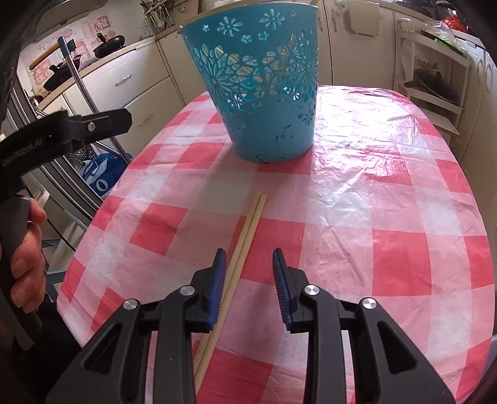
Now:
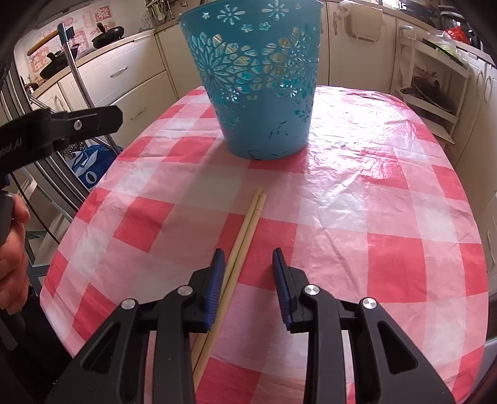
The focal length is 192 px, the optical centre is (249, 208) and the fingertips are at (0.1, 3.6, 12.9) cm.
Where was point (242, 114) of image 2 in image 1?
[248, 120]
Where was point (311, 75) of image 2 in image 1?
[311, 80]
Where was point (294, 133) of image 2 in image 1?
[299, 136]
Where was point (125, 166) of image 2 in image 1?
[136, 174]
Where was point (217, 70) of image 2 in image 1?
[221, 80]
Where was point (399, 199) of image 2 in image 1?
[403, 195]
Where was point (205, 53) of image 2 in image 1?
[208, 64]
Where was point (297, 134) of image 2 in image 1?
[301, 137]
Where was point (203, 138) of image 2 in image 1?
[212, 144]
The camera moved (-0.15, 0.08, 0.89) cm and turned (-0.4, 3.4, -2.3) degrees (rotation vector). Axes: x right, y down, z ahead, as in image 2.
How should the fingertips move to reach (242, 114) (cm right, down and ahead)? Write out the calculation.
In image 1: (248, 120)
Lens distortion: small
With the camera's turn undone = (248, 120) rotated by (0.4, -3.4, 2.3) degrees = (240, 118)
Parallax in y = 118 − 114 = 4 px, too small to triangulate
Estimated depth ≈ 15.2 cm
Right of the camera ≈ -0.6 cm
Down from the camera ≈ -8.1 cm
Offset = (right, down, depth) − fingertips = (-0.6, -8.1, 15.2) − (0.1, 3.6, 12.9) = (-0.7, -11.7, 2.3) cm
Between the fingers? no
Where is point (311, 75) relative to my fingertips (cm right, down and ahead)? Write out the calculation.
In image 1: (311, 80)
Lens distortion: too large to triangulate
Estimated depth ≈ 13.1 cm
Right of the camera ≈ 5.3 cm
Down from the camera ≈ -11.5 cm
Offset = (right, down, depth) − fingertips = (5.3, -11.5, 13.1) − (0.1, 3.6, 12.9) = (5.2, -15.1, 0.2) cm
Between the fingers? no
